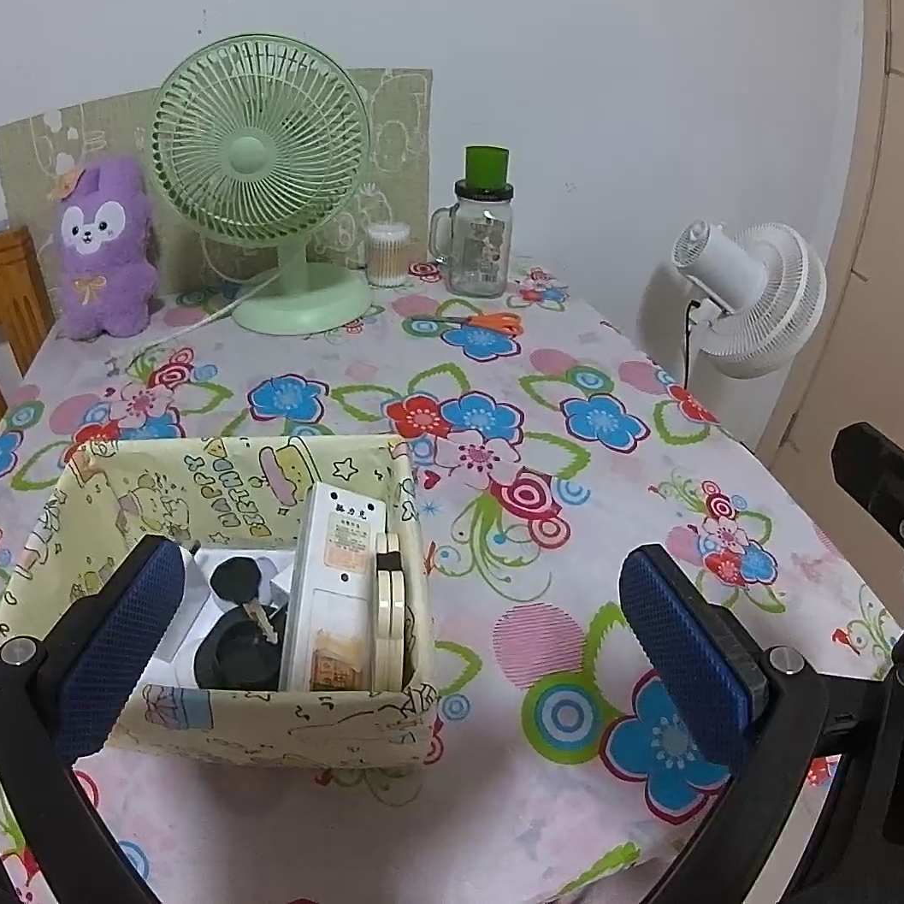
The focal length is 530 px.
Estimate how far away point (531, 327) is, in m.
0.593
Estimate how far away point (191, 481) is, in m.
0.286
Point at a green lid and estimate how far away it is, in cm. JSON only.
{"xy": [485, 164], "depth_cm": 57.0}
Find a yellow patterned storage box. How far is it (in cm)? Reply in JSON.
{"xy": [238, 493], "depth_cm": 29.3}
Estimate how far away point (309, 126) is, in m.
0.419
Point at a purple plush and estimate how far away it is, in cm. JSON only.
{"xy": [104, 215], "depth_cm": 53.2}
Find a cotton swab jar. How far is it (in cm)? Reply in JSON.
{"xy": [385, 241], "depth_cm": 65.4}
